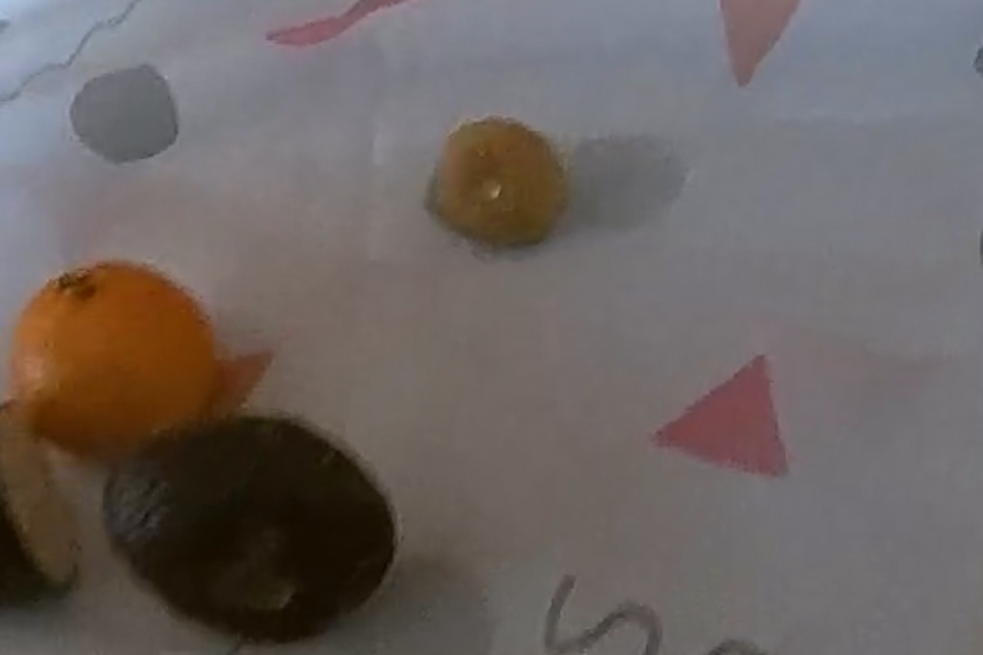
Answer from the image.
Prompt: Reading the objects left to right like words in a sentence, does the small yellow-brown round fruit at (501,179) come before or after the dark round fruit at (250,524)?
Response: after

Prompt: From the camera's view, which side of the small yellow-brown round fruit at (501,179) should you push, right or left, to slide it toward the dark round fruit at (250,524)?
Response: right

